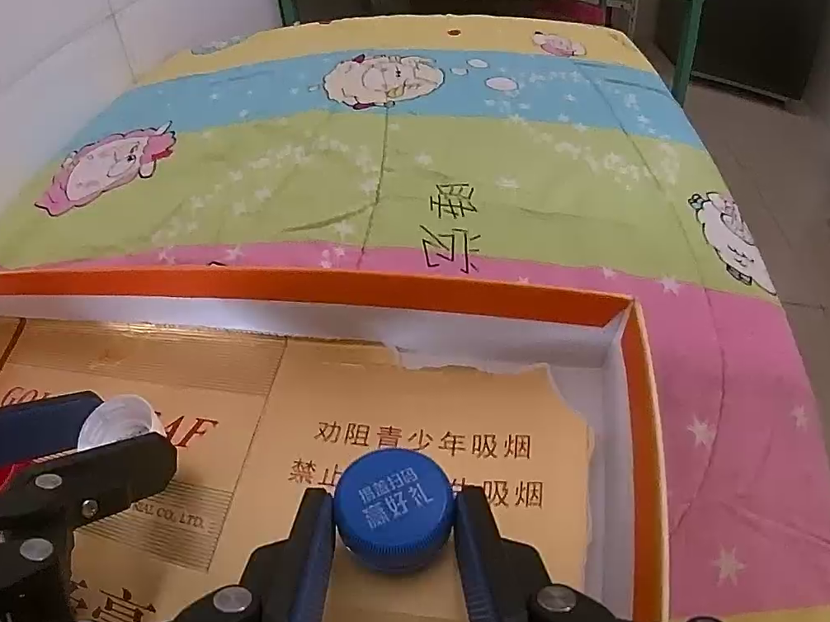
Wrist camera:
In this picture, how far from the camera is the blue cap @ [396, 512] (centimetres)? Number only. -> 11.6
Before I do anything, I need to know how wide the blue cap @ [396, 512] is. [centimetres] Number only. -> 2.8
